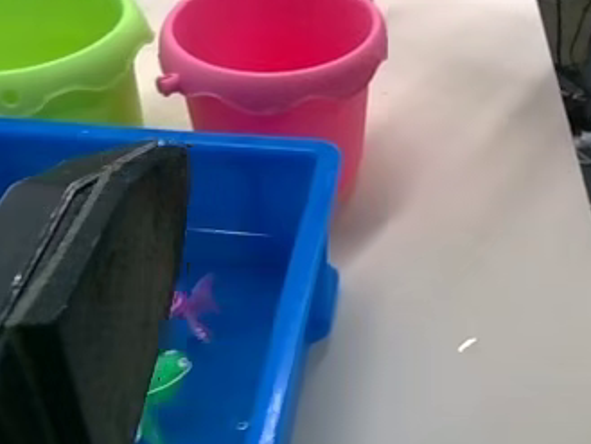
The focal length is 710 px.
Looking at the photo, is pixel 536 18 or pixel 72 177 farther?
pixel 536 18

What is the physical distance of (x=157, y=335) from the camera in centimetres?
8.7

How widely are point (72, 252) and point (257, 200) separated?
0.237 m

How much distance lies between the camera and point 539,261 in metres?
0.340

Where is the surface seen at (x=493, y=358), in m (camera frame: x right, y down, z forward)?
(0.085, 0.059, 0.300)

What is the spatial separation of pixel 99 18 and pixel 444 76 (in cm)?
20.5

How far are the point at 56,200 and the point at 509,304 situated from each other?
0.280m

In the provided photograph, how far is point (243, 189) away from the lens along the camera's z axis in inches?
11.85

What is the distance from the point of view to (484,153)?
40.2 cm

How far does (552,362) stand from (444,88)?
202mm

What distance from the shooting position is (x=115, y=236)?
0.234ft

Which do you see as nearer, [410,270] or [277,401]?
[277,401]

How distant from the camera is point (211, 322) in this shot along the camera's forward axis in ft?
1.005

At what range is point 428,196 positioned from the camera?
382 mm

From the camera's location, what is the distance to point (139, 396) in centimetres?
8.0

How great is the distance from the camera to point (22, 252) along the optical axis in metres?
0.066

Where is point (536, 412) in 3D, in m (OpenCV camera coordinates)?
(0.097, 0.077, 0.277)

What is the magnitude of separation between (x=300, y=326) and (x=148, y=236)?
148 mm

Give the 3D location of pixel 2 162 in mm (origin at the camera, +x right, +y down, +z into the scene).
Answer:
(-126, -26, 322)

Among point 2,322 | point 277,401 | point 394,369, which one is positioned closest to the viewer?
point 2,322

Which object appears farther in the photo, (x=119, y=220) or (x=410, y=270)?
(x=410, y=270)

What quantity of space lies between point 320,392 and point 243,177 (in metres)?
0.094

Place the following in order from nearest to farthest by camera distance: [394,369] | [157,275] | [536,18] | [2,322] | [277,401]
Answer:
1. [2,322]
2. [157,275]
3. [277,401]
4. [394,369]
5. [536,18]
